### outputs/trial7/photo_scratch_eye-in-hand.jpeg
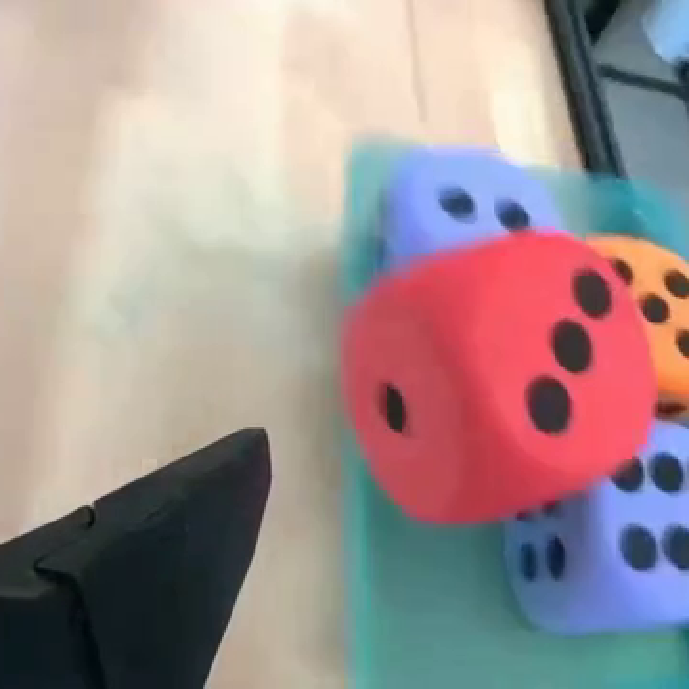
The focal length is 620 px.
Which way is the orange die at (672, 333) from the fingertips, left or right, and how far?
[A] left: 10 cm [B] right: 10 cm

[B] right: 10 cm

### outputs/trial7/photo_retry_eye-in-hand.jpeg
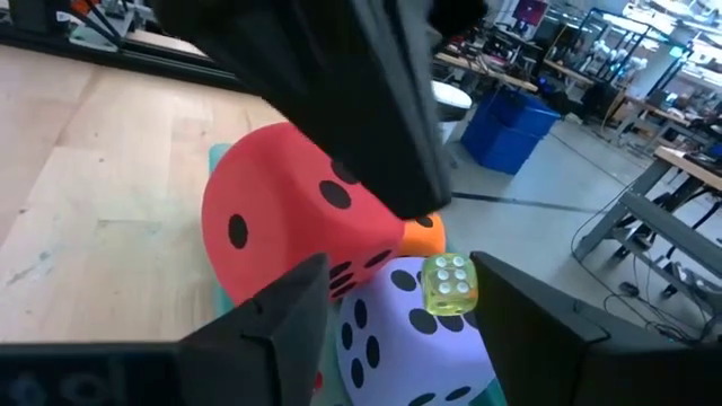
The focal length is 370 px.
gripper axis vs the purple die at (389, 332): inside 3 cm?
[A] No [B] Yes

[A] No

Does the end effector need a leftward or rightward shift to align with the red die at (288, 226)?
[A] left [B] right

[A] left

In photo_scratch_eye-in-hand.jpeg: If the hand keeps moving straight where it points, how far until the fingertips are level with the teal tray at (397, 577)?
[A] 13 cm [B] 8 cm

[A] 13 cm

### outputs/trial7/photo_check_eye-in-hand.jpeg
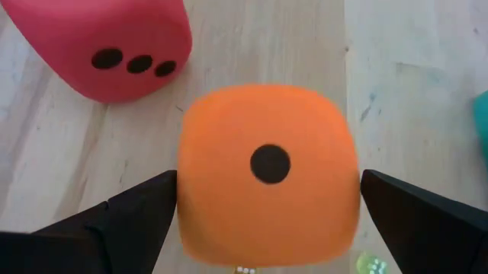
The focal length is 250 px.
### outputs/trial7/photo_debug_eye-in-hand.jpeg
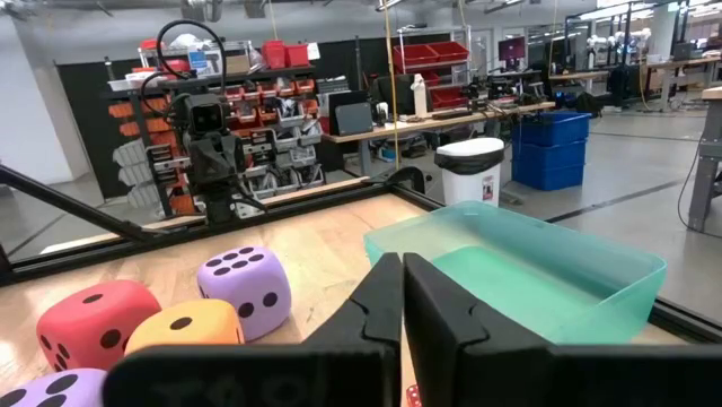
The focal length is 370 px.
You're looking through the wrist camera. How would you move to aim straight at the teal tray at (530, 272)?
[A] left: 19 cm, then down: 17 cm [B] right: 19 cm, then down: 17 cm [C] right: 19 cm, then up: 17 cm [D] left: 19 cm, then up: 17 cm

[B] right: 19 cm, then down: 17 cm

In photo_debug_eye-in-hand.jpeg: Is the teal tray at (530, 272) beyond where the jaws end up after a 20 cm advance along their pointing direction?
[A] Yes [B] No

[A] Yes

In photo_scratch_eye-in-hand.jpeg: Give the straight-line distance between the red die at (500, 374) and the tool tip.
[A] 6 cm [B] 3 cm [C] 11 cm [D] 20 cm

[A] 6 cm

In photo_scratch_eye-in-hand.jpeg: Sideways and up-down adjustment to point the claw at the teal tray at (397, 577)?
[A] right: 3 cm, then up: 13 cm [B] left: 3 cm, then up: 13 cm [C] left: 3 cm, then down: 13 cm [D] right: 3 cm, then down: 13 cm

[C] left: 3 cm, then down: 13 cm

